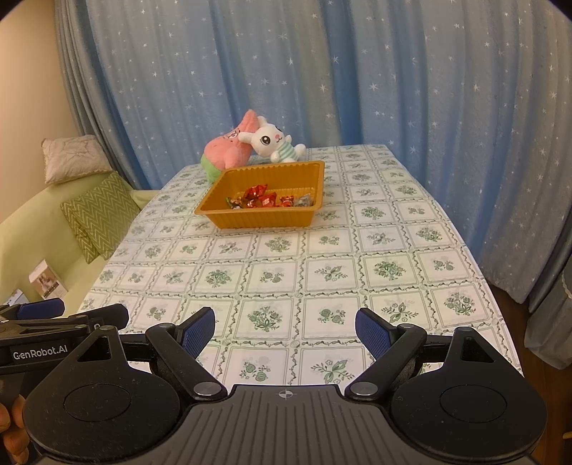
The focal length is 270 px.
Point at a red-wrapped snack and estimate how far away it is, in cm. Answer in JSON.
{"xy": [253, 192], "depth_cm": 64.1}
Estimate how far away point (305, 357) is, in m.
0.33
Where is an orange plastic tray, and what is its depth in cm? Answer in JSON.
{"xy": [302, 178], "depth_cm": 65.7}
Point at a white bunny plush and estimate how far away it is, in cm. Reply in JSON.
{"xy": [269, 141], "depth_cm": 73.0}
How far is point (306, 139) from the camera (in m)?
0.98
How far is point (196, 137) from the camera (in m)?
1.13
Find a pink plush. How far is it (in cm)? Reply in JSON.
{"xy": [225, 152], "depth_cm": 71.8}
